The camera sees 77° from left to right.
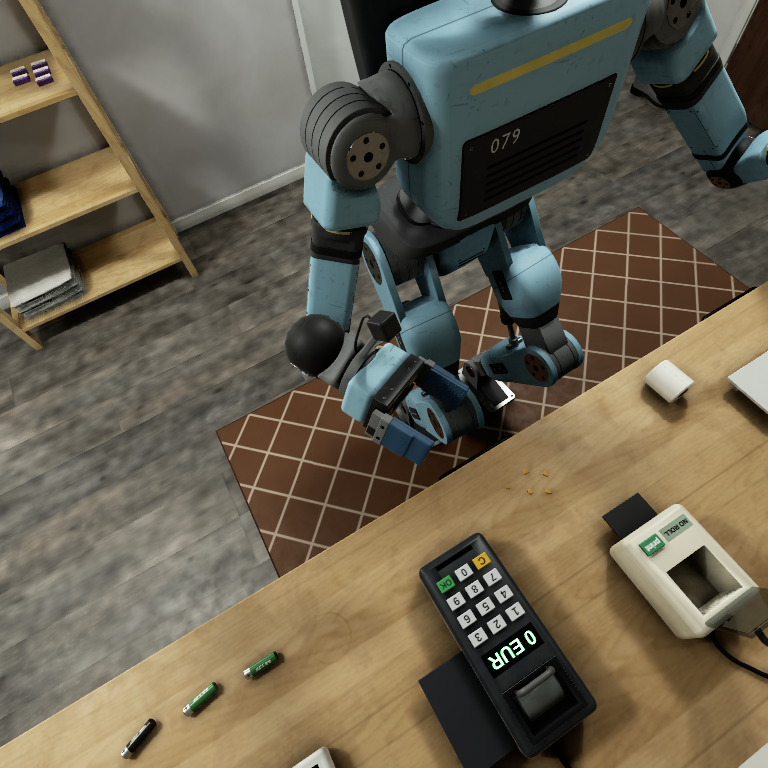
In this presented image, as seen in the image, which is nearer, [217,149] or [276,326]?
[276,326]

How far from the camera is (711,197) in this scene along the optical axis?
2306mm

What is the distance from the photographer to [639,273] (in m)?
2.11

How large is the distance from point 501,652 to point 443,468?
1.13 meters

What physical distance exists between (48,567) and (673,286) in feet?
8.77

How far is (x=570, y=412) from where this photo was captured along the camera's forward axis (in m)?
0.84

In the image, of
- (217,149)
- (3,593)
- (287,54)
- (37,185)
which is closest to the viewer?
(3,593)

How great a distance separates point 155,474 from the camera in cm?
184.4

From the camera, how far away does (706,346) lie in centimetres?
88.5

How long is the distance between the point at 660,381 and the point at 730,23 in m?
2.71

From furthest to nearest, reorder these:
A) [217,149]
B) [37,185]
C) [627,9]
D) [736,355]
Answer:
1. [217,149]
2. [37,185]
3. [736,355]
4. [627,9]

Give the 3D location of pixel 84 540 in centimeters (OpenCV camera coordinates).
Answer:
(-108.3, 56.6, 173.8)

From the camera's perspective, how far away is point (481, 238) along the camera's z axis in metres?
1.10

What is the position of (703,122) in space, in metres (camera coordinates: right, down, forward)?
(0.605, -0.495, 0.909)

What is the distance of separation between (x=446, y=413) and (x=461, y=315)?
3.041 feet

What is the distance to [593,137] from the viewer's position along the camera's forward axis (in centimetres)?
82.8

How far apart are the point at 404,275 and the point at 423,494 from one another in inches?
21.85

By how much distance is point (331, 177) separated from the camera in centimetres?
66.8

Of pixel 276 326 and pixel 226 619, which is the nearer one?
pixel 226 619

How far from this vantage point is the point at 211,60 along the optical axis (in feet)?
6.70

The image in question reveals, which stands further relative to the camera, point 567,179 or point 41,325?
point 567,179

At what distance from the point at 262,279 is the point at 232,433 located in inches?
31.82

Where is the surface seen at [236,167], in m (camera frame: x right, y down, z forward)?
(-0.749, -1.100, 2.442)
